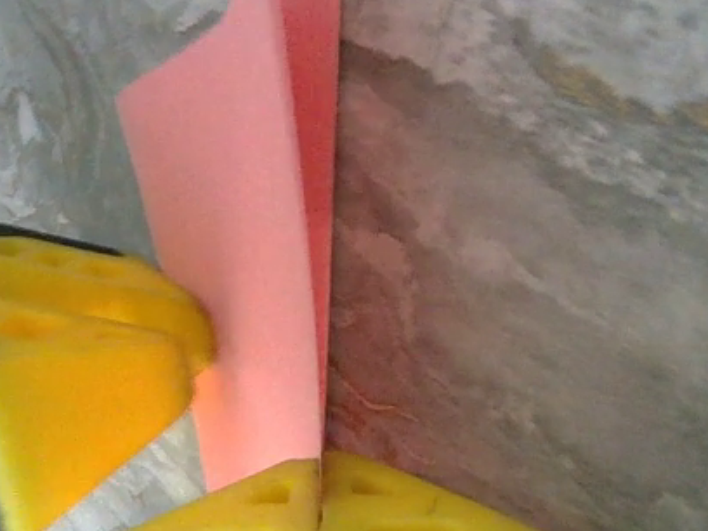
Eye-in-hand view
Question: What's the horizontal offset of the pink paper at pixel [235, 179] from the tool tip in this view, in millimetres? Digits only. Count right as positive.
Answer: -16

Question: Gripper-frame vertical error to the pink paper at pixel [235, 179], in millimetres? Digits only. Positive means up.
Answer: 26

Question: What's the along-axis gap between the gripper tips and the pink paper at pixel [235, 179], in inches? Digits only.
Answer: 2.0

